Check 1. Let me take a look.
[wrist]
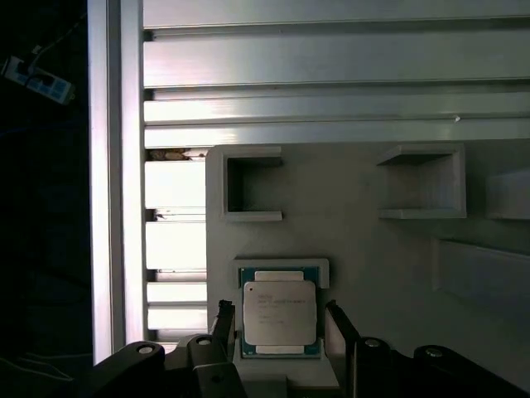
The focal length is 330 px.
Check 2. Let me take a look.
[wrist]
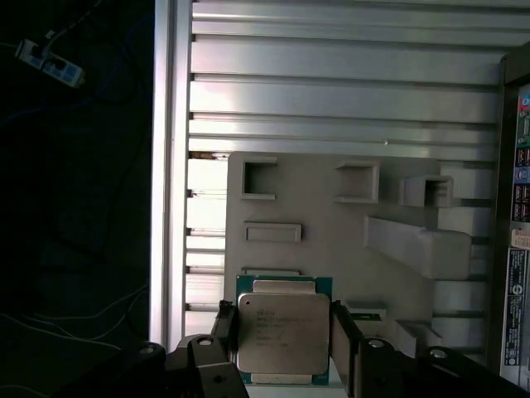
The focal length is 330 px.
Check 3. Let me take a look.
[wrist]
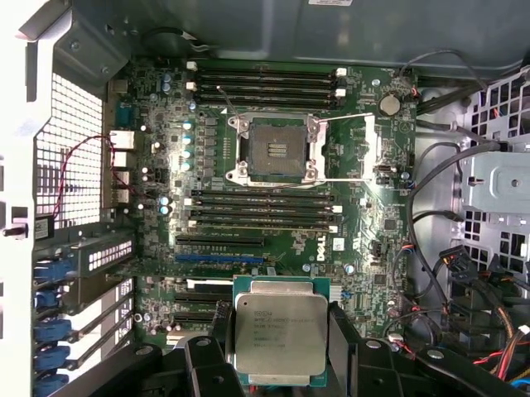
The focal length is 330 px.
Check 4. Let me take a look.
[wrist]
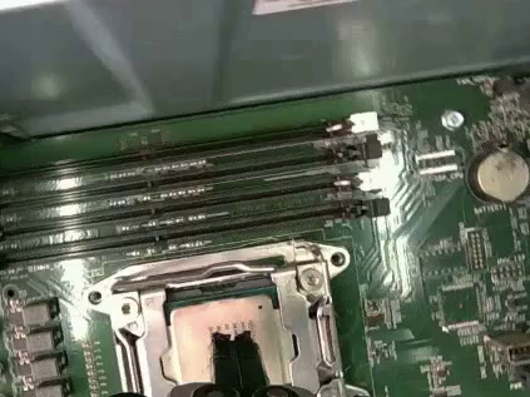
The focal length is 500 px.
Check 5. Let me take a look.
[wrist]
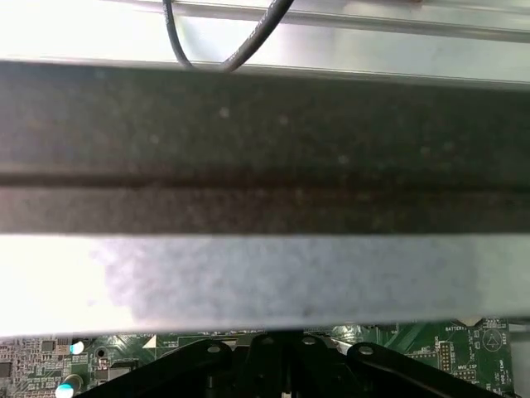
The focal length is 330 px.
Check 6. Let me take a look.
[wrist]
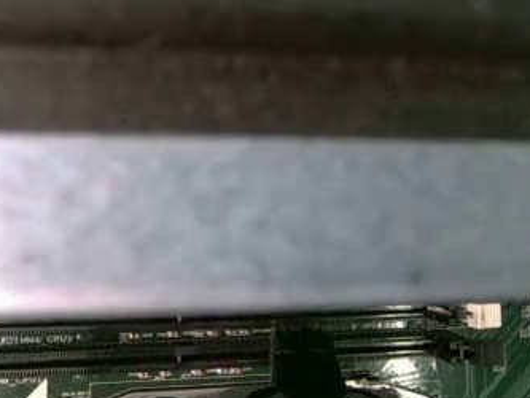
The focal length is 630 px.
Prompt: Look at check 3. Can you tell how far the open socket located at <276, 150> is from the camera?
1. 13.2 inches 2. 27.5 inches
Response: 1

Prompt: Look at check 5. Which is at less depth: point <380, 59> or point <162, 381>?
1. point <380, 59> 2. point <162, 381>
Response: 2

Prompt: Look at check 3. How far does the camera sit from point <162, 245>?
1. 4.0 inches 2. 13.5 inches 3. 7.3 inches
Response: 2

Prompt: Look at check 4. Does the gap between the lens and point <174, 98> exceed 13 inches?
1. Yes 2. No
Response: 2

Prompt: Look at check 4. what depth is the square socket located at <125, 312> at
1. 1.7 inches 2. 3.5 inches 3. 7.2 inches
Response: 3

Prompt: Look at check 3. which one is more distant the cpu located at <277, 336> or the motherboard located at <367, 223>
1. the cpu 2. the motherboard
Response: 2

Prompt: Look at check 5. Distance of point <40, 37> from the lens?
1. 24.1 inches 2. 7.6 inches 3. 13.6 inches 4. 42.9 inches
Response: 2

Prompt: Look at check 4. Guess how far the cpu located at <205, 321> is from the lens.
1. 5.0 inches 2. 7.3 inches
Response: 2

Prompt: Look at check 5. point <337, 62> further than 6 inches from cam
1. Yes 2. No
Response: 1

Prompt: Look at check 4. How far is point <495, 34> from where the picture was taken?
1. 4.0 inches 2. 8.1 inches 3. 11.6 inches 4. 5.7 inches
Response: 4

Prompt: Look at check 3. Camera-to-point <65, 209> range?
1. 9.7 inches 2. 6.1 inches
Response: 1

